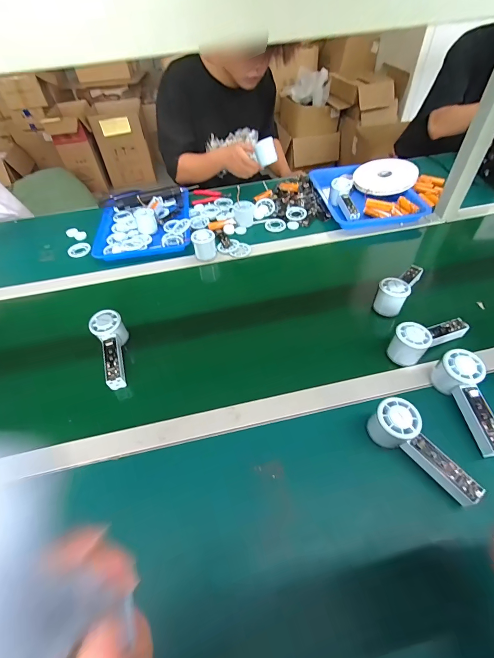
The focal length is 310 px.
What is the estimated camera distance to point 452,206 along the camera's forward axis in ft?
2.70

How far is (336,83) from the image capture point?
7.390 ft

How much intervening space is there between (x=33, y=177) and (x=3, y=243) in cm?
179.8

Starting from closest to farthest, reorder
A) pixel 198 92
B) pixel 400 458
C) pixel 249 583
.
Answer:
1. pixel 249 583
2. pixel 400 458
3. pixel 198 92

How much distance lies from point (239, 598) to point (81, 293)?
38.83 inches

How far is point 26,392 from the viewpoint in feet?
2.97

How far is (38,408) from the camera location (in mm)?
930

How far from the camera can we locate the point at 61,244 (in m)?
0.86

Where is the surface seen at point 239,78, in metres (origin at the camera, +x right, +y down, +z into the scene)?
(-0.021, -0.743, 0.912)

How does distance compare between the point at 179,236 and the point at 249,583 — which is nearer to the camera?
the point at 249,583

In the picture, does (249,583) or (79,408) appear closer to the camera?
(249,583)

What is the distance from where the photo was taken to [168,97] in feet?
3.01

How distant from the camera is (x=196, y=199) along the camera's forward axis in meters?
0.98

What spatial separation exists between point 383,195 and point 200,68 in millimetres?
644

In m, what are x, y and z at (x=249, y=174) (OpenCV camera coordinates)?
(0.007, -0.464, 0.921)

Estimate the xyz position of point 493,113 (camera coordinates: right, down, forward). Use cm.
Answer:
(52.6, -46.2, 65.8)

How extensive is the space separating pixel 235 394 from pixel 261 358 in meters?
0.09

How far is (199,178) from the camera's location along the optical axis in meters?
1.05

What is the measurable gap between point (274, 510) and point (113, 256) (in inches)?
26.89

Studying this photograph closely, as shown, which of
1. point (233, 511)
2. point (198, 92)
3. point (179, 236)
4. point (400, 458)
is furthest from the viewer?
point (198, 92)

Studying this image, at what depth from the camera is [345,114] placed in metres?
2.35

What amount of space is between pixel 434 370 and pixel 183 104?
999 mm

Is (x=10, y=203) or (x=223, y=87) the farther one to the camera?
(x=10, y=203)
